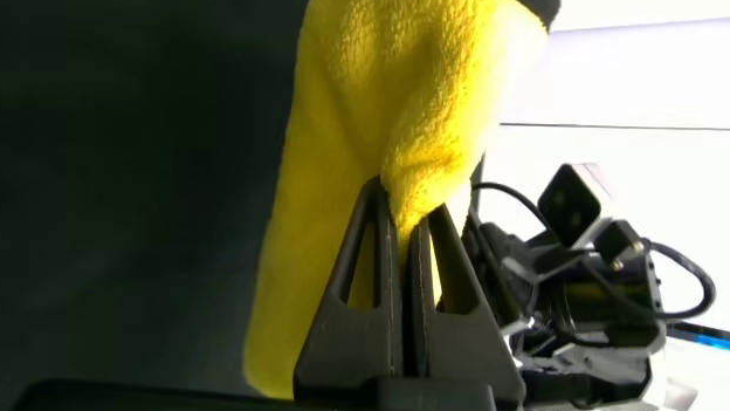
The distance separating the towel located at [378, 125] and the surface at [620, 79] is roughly 0.90 metres.
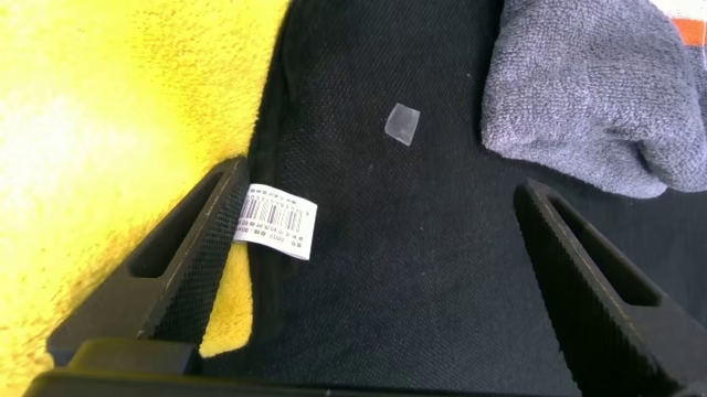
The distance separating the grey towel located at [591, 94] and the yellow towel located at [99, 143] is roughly 0.19 metres.
